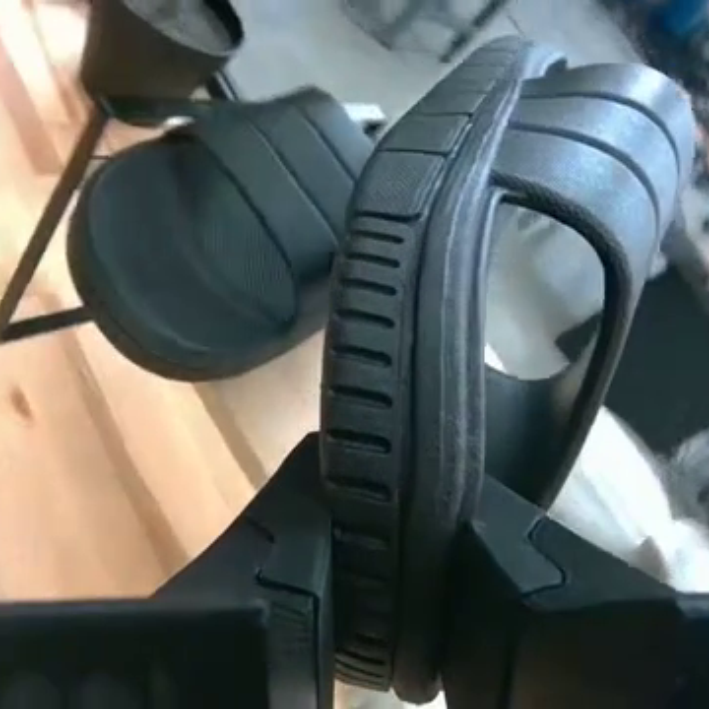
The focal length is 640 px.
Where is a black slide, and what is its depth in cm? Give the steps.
Location: (207, 223)
Opposite edges: (181, 127), (288, 349)
Size in the image = √((288 - 181)² + (349 - 127)²) = 246 px
Actual size ≈ 10.1 cm
Depth = focal length · actual size / size in the image = 640 · 10.1 / 246 = 26.3 cm
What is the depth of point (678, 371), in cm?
239.9
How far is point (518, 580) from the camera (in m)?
0.06
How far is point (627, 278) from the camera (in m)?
0.10
